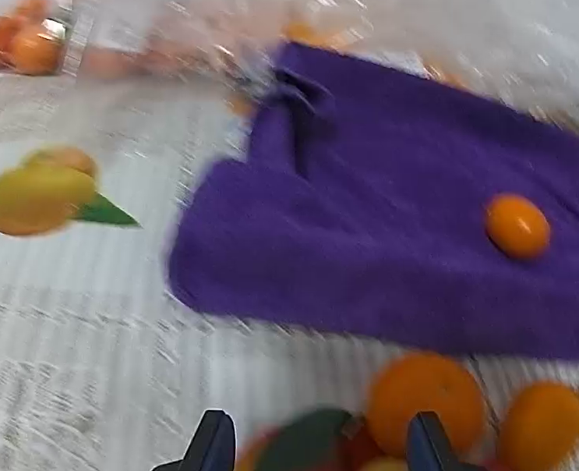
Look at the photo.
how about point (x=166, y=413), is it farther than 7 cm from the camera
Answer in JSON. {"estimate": true}
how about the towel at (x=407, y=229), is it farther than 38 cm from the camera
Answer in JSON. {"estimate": false}
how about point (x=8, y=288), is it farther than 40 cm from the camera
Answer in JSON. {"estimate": false}
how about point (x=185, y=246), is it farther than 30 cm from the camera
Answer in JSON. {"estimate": false}
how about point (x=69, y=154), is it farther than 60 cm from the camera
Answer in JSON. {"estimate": false}
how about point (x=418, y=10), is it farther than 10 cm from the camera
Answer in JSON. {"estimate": true}
